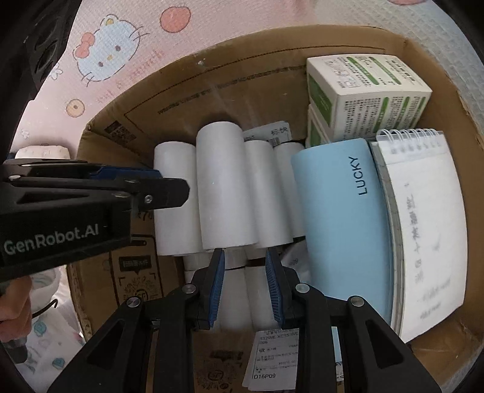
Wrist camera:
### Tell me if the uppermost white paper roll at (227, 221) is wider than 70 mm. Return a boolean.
false

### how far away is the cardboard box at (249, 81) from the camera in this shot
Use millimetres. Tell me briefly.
That's 125 mm.

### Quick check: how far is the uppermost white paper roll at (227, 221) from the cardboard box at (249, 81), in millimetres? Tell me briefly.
I get 112 mm.

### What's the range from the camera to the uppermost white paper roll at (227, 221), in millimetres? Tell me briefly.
That's 137 mm.

